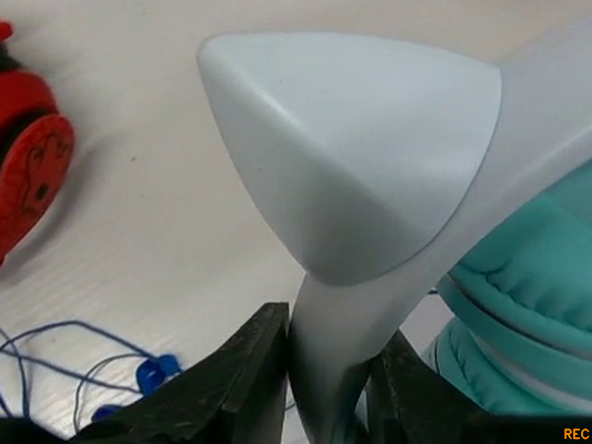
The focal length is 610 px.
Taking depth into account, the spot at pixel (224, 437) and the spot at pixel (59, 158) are 261 mm apart.
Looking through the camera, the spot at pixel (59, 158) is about 312 mm away.
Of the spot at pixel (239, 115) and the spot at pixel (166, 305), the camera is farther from the spot at pixel (166, 305).
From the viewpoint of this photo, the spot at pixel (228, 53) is 101 mm away.
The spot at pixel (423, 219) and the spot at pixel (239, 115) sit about 35 mm from each other.
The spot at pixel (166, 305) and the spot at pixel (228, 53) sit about 265 mm from each other.
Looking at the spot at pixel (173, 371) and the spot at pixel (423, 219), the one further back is the spot at pixel (173, 371).
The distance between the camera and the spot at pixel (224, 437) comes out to 81 mm.
